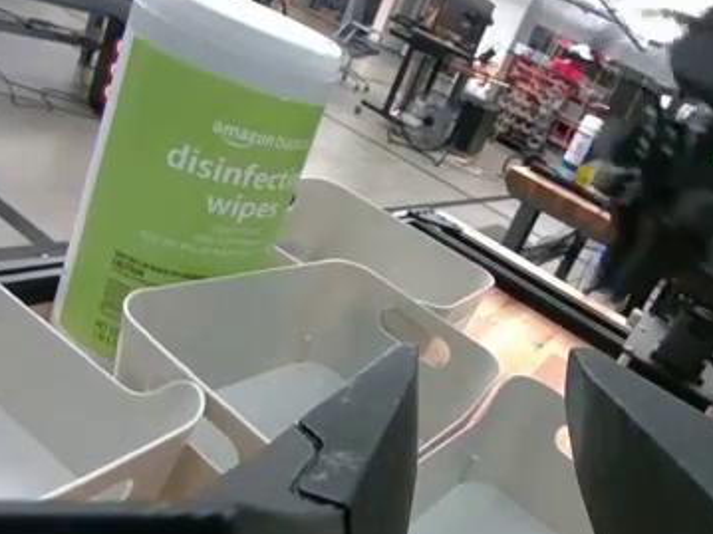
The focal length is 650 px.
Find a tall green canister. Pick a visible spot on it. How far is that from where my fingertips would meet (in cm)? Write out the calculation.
Where the fingertips would meet: pixel (499, 387), depth ≈ 11.0 cm
Tall green canister: pixel (187, 163), depth ≈ 31.0 cm
Ahead = object depth - fingertip depth = 31.0 - 11.0 = 20.0 cm
Right of the fingertips ≈ -13.2 cm
Down from the fingertips ≈ -7.3 cm
Total distance = √(ahead² + right² + down²) = √(20.0² + (-13.2)² + (-7.3)²) = 25.1 cm
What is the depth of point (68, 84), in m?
3.491
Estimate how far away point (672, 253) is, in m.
0.488
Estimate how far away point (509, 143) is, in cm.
513.0
